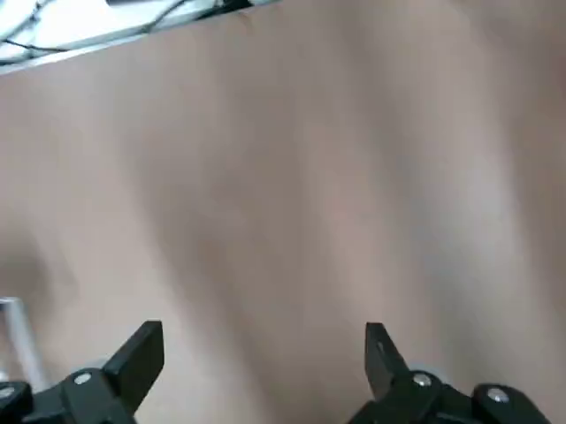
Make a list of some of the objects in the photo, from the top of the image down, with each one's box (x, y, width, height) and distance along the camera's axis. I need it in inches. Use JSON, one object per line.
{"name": "black cable", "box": [141, 0, 53, 34], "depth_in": 15.9}
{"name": "silver metal bar", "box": [0, 297, 49, 95], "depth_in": 14.6}

